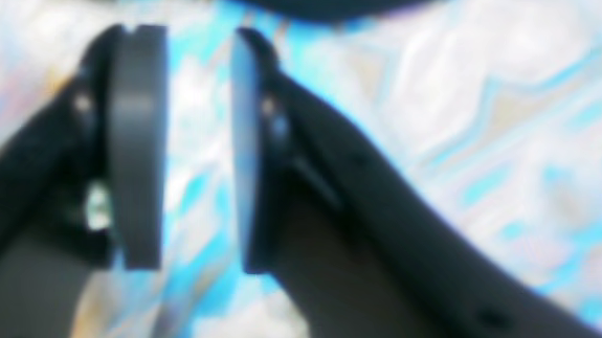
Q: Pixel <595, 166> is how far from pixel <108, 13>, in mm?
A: 166 mm
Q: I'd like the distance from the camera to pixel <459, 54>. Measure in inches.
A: 7.9 in
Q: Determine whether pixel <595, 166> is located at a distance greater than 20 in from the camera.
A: nope
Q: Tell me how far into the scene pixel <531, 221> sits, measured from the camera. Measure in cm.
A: 19.8 cm
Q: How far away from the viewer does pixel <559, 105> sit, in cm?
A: 20.4 cm
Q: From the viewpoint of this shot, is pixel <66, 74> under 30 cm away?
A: yep
